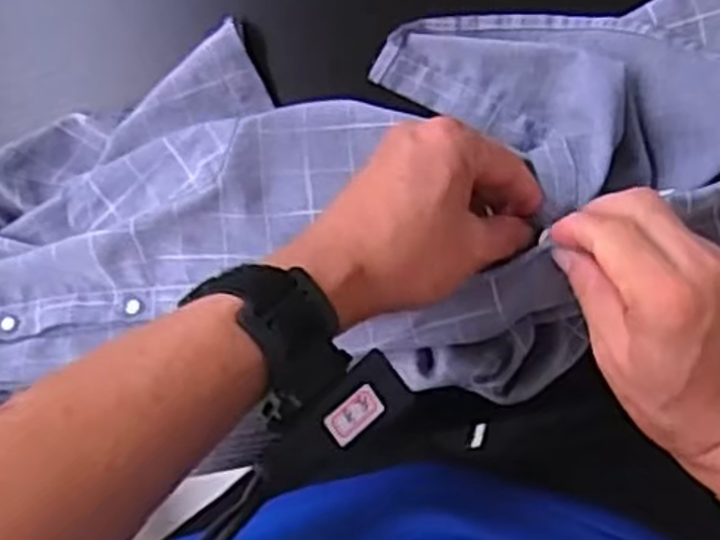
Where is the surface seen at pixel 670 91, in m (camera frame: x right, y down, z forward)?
(0.178, -0.102, 0.511)

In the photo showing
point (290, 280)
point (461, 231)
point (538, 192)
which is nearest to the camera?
point (290, 280)

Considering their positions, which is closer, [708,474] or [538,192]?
[708,474]

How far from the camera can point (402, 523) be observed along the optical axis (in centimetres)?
41.4

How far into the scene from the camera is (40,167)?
1.890ft

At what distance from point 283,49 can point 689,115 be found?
845mm

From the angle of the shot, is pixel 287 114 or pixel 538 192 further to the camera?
pixel 287 114

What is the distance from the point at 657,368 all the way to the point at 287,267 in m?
0.171

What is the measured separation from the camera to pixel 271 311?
36.6 cm

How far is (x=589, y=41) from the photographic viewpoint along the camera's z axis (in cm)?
51.8

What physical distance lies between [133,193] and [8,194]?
0.268 ft

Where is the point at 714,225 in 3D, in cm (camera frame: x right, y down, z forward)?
(19.7, -2.5, 49.8)

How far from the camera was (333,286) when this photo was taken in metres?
0.387

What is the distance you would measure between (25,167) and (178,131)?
104 millimetres

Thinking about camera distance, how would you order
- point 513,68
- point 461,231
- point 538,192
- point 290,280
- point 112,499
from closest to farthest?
point 112,499 → point 290,280 → point 461,231 → point 538,192 → point 513,68

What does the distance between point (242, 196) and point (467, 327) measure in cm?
14.9

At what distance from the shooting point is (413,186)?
41.3cm

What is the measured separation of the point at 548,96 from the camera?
535 millimetres

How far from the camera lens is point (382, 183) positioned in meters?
0.418

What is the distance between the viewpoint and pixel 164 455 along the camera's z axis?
344 millimetres

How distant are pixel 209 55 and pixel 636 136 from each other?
10.02 inches

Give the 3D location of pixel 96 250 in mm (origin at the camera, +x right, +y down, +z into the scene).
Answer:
(-152, -12, 537)

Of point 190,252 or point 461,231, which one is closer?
point 461,231
